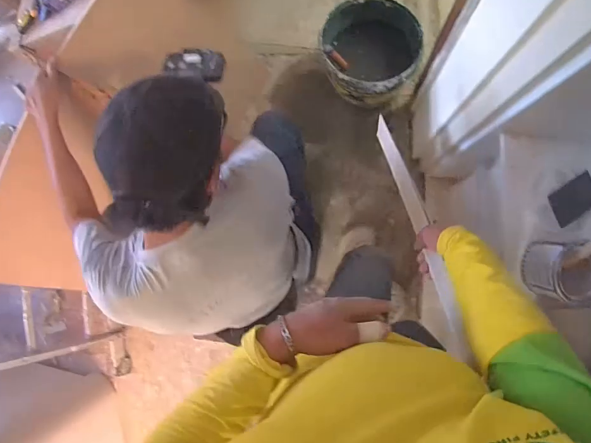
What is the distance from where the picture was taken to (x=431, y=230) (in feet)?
2.007

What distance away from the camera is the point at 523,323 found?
37.7 cm

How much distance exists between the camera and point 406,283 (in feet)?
4.301

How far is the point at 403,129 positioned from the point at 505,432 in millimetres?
1259

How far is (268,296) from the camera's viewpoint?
2.630 ft

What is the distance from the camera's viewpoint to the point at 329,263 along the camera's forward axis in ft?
4.320

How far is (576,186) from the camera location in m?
0.588

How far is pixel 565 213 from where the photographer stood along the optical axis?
0.588 meters

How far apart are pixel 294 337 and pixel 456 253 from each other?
0.259 meters

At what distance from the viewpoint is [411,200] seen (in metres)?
0.711

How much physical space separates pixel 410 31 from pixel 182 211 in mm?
1013

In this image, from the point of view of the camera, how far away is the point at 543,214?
0.599 meters

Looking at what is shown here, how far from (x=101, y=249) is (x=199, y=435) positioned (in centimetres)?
43.0

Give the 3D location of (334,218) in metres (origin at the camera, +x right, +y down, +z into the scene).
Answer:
(0.134, -0.010, 1.332)

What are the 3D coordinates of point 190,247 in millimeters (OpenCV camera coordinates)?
(-162, 39, 588)

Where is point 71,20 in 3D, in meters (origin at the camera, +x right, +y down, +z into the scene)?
(-0.576, -0.488, 0.763)
